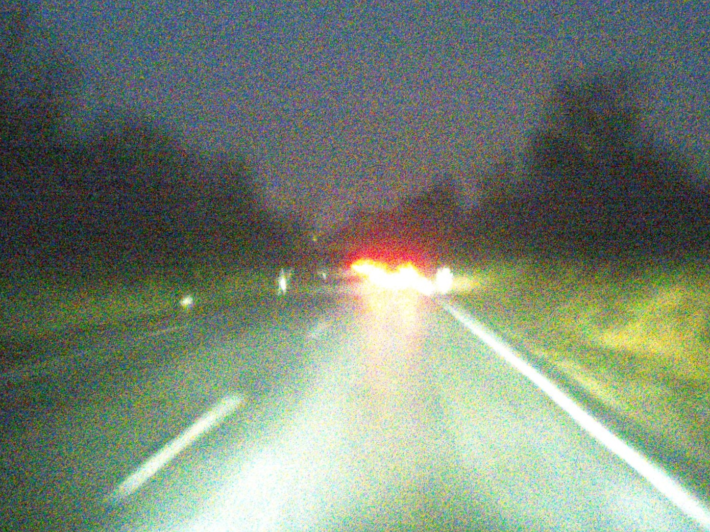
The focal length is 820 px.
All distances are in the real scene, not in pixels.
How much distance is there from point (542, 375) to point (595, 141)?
2454 cm

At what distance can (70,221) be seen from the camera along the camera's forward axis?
94.0 feet

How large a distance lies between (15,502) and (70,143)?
1040 inches

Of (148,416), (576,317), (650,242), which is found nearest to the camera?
(148,416)

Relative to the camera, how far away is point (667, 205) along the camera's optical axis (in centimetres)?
2803

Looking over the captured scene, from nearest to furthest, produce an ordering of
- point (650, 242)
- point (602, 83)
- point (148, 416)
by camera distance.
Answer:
point (148, 416) < point (650, 242) < point (602, 83)

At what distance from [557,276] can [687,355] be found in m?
21.9

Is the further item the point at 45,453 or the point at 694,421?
the point at 694,421

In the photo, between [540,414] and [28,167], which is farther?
[28,167]

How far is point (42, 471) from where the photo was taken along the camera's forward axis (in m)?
6.33

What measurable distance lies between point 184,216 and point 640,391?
32.4m

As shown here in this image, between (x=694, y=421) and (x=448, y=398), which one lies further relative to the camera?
(x=448, y=398)

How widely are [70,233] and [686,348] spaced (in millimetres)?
20906

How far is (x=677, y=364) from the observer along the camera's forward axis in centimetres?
1275

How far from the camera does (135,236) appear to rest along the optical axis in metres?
34.9

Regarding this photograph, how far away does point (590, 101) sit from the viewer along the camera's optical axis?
34.5 m

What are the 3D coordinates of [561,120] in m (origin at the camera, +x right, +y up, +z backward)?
(9.22, 6.21, -36.16)

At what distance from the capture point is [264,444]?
7143 millimetres

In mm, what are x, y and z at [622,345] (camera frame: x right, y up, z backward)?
(5418, -1536, -16364)

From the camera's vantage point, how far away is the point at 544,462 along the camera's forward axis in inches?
250

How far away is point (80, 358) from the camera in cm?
1459

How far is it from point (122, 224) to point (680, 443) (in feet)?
101

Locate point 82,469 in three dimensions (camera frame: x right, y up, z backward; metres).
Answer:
(-2.04, -1.46, -6.39)
